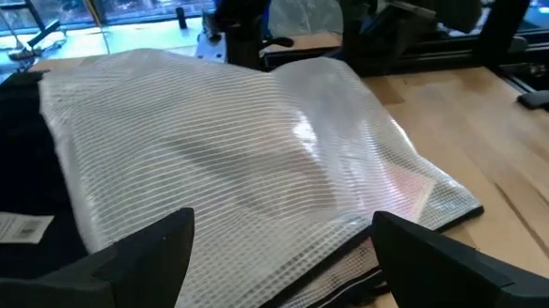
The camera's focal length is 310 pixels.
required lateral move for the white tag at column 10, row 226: left
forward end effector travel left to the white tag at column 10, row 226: 6.2 in
